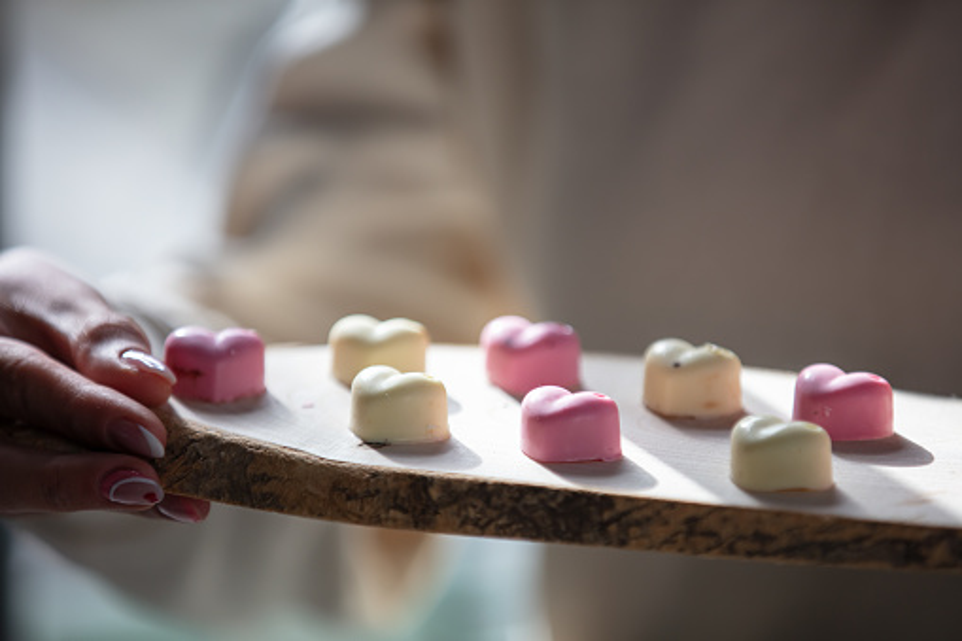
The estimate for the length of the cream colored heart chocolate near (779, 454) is 2.4 centimeters.
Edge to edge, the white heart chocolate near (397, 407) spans 2.5 centimeters.
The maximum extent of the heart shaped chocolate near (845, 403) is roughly 2.7 centimeters.
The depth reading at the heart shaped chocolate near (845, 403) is 42.2 centimeters.
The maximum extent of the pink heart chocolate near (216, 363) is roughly 2.8 centimeters.
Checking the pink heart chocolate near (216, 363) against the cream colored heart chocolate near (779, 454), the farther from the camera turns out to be the pink heart chocolate.
